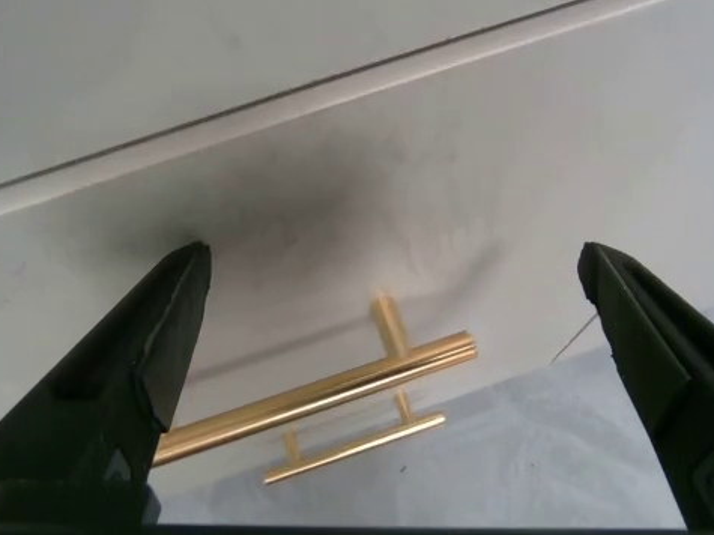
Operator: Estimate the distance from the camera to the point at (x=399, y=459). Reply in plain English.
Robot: The z-distance from the camera to the point at (x=399, y=459) is 615 millimetres.
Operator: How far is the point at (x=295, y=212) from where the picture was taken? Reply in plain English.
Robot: The range from the camera to the point at (x=295, y=212) is 151 millimetres.
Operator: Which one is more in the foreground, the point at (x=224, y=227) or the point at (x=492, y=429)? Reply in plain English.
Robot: Between the point at (x=224, y=227) and the point at (x=492, y=429), the one closer to the camera is the point at (x=224, y=227).
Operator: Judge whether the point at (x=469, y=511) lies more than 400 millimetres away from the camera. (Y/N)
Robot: Y
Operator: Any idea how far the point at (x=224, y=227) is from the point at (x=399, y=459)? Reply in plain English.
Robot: The Euclidean distance from the point at (x=224, y=227) to the point at (x=399, y=459) measures 540 millimetres.
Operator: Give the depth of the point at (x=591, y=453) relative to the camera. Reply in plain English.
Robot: The point at (x=591, y=453) sits 587 millimetres from the camera.
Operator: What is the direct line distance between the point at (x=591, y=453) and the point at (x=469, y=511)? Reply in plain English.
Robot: The distance separating the point at (x=591, y=453) and the point at (x=469, y=511) is roughly 163 millimetres.
